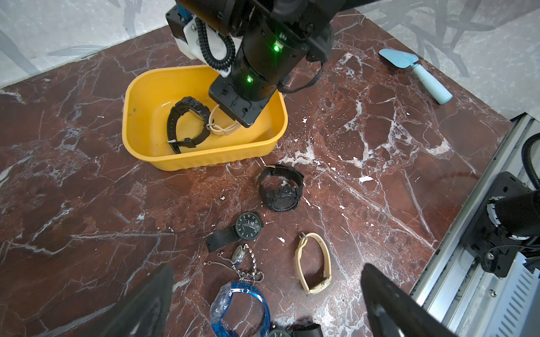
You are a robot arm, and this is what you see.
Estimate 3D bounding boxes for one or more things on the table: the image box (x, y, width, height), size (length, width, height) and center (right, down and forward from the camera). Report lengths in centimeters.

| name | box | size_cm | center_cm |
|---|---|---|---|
| beige watch strap | [295, 233, 36, 61] | [7.2, 5.2, 3.2] | [6.4, 12.6, 27.6] |

